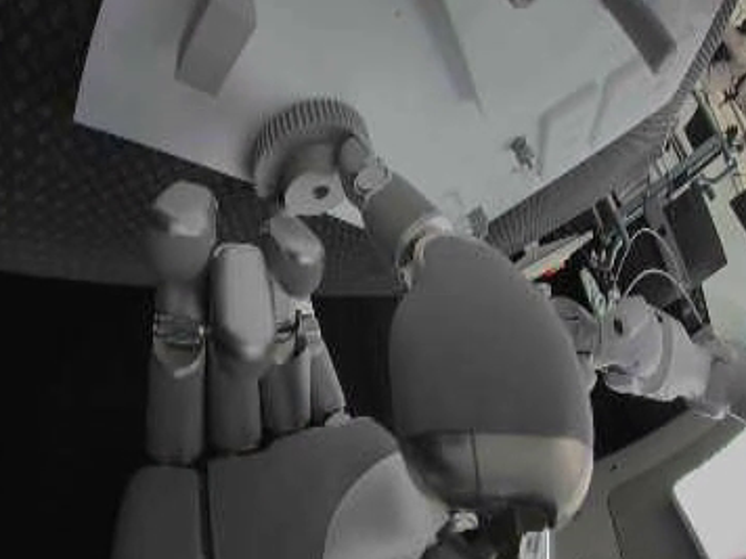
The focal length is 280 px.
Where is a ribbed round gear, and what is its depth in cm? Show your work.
Pixel: (311, 122)
Edge pixels: (251, 168), (354, 108)
Size in pixels = sqrt((354 - 251)^2 + (168 - 108)^2) = 119 px
Real size ≈ 5.1 cm
Distance from the camera = focal length * real size / size in pixels = 280 * 5.1 / 119 = 12.0 cm
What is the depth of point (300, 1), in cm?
7.5
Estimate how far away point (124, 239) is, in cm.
13.8
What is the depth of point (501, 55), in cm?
10.0
